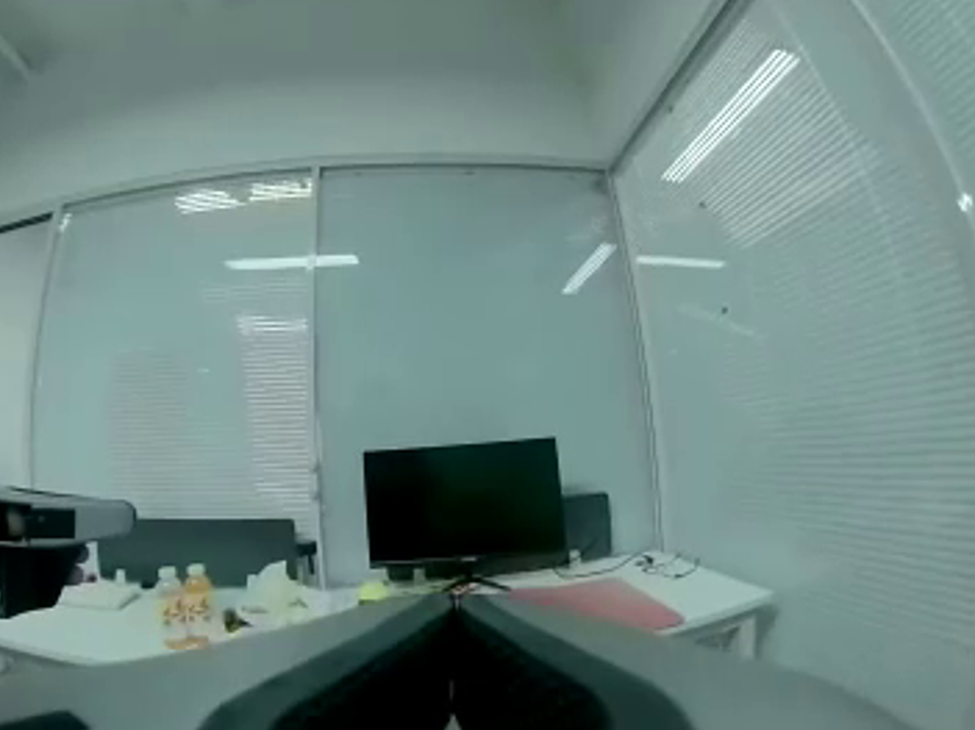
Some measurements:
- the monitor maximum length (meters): 0.62
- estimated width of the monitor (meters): 0.37
